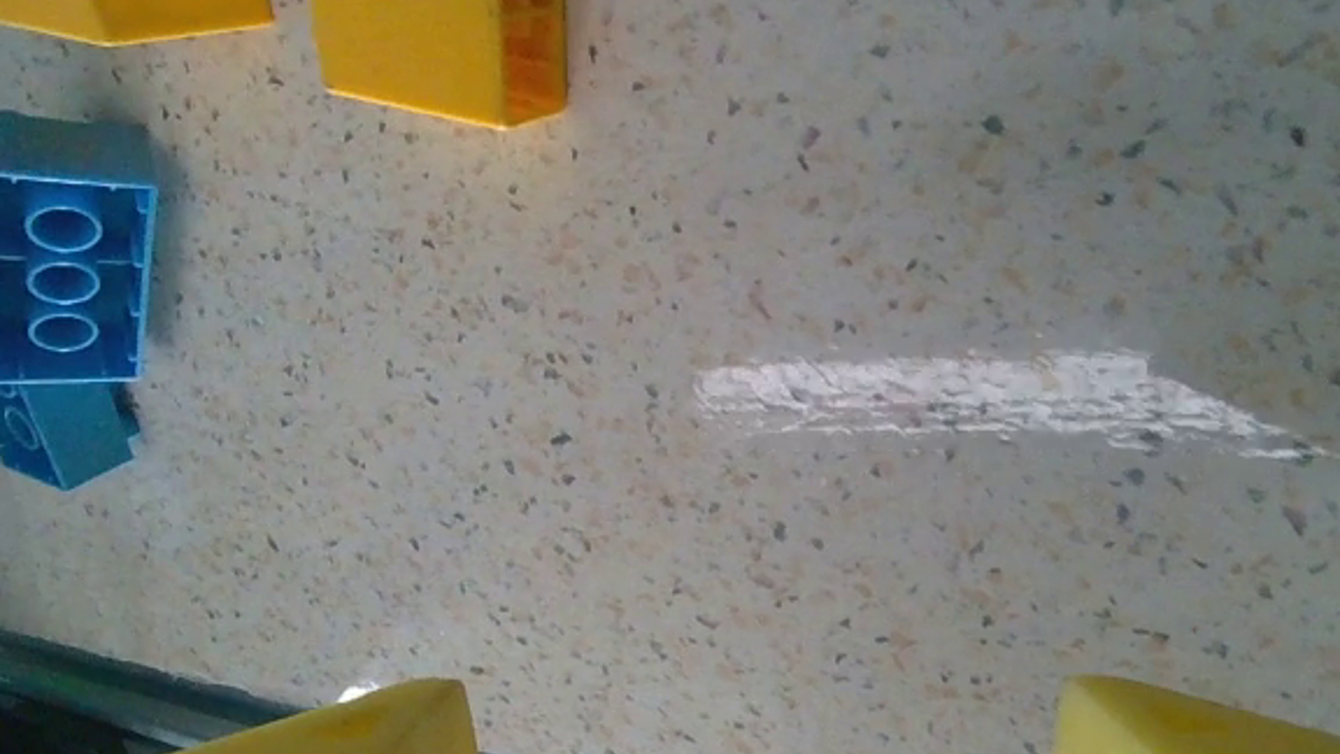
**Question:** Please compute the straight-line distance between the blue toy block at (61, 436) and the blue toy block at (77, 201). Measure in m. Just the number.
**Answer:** 0.084

